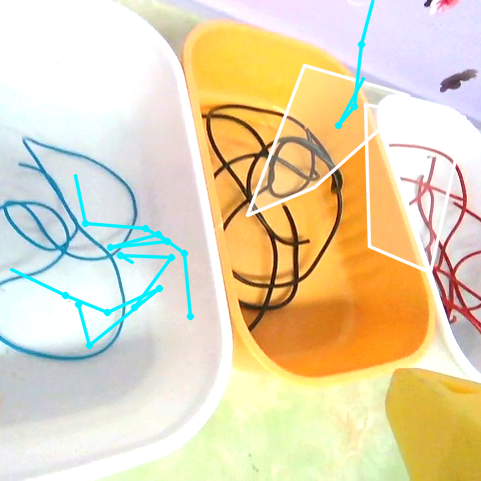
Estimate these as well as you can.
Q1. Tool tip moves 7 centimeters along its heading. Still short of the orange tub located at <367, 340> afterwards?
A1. Yes

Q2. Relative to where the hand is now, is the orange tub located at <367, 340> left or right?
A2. Right!

